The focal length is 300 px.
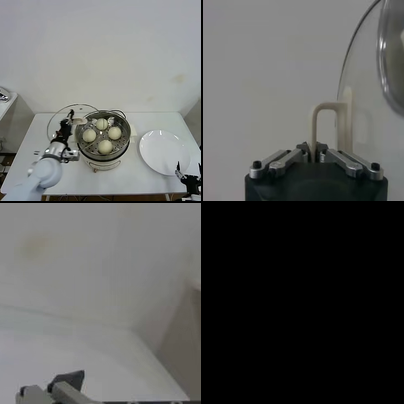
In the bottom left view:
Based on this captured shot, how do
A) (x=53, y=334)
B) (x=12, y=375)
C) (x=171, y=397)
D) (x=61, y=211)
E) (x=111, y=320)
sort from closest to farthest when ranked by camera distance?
(x=12, y=375)
(x=171, y=397)
(x=53, y=334)
(x=61, y=211)
(x=111, y=320)

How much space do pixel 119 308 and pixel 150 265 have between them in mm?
130

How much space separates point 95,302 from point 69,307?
0.062m

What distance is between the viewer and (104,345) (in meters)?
0.616

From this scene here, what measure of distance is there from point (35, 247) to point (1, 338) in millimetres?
282

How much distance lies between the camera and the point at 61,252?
69.7 centimetres

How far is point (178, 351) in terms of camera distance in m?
0.822

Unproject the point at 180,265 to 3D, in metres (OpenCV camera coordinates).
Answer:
(0.207, -0.097, 0.765)

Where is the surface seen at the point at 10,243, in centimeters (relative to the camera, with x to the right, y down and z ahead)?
(-19.0, -13.0, 67.1)

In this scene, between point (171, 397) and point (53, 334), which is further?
point (53, 334)

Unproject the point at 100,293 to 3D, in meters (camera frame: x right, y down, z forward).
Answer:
(0.002, -0.024, 0.737)

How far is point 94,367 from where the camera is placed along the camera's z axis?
0.468m

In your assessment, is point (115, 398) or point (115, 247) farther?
point (115, 247)

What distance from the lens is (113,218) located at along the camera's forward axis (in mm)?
703

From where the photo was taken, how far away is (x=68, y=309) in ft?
2.388

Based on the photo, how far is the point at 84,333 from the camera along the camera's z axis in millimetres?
656

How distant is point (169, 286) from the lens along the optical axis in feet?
2.531

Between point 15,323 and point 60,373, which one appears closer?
point 60,373

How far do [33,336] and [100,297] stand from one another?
27.7 centimetres

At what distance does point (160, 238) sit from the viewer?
737 mm

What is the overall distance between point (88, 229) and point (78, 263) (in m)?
0.081

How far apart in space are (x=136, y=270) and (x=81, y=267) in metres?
0.136

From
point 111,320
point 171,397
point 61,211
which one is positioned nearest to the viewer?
point 171,397
